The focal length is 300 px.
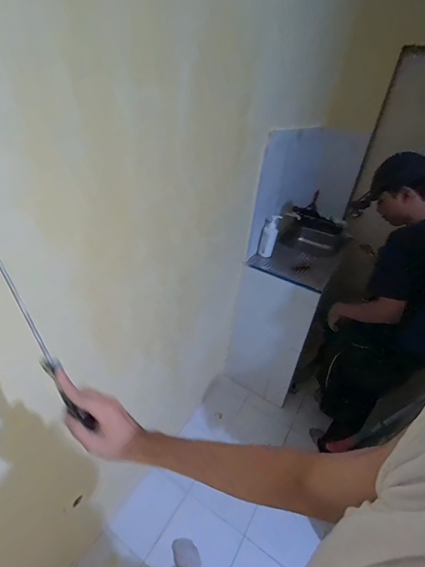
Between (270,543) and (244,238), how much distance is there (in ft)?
4.172

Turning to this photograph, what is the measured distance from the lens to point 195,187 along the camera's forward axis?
53.05 inches

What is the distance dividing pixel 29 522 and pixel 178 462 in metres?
1.135

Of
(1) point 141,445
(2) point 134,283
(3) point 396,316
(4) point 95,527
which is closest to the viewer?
(1) point 141,445

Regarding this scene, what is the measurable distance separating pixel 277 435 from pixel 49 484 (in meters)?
1.130

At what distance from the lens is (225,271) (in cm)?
150.9

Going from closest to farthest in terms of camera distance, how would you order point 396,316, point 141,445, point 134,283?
point 141,445 → point 396,316 → point 134,283

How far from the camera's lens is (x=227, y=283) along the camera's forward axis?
1.529 m

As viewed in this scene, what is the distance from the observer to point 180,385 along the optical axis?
168.1cm

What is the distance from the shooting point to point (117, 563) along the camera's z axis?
1.139m

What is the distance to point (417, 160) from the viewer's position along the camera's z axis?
855 millimetres

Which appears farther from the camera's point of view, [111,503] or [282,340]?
[282,340]

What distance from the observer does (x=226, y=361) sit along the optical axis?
168.4cm

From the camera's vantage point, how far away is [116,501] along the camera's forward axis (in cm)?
122.5

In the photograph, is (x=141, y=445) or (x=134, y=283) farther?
(x=134, y=283)

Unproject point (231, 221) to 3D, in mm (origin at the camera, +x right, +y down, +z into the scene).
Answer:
(88, -287, 1397)

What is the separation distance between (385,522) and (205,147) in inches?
49.24

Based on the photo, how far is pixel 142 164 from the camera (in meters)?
1.323

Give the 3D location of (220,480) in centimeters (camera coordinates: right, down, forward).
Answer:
(1.1, 27.9, 42.7)

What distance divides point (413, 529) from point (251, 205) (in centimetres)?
130.8

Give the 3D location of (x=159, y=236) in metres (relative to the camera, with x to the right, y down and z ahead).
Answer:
(-0.259, -0.230, 1.462)

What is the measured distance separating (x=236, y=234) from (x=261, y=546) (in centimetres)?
129.0

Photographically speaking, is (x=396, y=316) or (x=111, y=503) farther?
(x=111, y=503)
